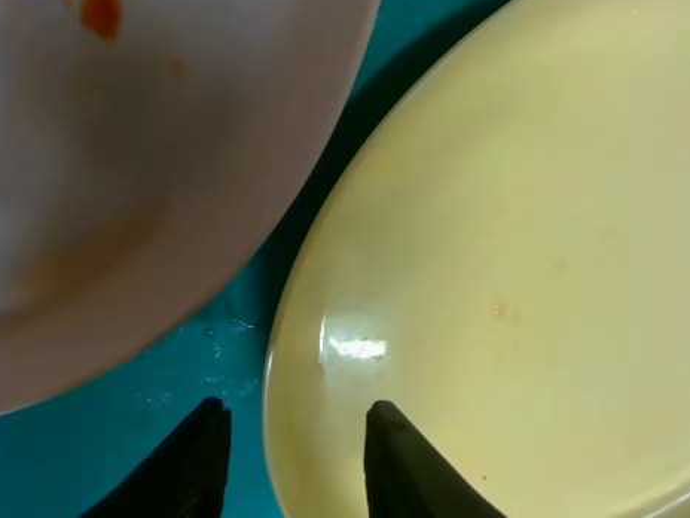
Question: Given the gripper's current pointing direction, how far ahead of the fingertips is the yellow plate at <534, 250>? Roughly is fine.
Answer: Looks like 0.03m.

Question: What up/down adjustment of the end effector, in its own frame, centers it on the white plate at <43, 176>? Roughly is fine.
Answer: Go 0.04m up.

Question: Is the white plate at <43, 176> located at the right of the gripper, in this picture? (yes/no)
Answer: no

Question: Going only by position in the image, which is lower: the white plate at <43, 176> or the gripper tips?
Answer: In the image, the gripper tips appear lower than the white plate at <43, 176>.

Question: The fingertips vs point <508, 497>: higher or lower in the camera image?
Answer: The fingertips are higher in the camera image.

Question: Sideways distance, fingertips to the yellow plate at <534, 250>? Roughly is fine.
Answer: Close to 0.06m to the right.

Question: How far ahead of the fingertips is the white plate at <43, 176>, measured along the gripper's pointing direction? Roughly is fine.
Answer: The white plate at <43, 176> is 0.02m ahead.

